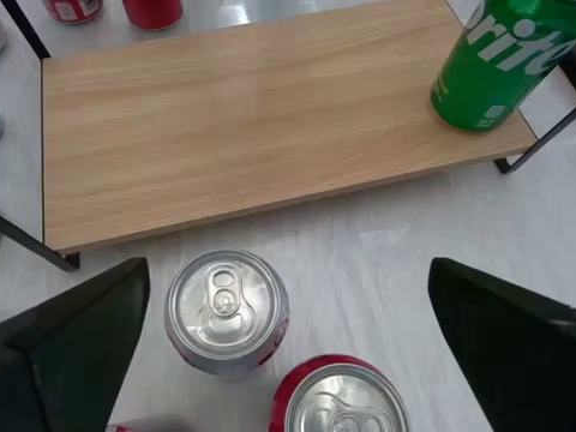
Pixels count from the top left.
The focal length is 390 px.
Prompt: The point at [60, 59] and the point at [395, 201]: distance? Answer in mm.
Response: around 333 mm

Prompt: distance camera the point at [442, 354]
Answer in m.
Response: around 0.302 m

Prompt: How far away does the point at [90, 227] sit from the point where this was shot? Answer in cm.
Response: around 26.9 cm

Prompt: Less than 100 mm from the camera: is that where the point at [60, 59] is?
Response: no

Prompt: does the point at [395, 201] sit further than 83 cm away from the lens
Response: no

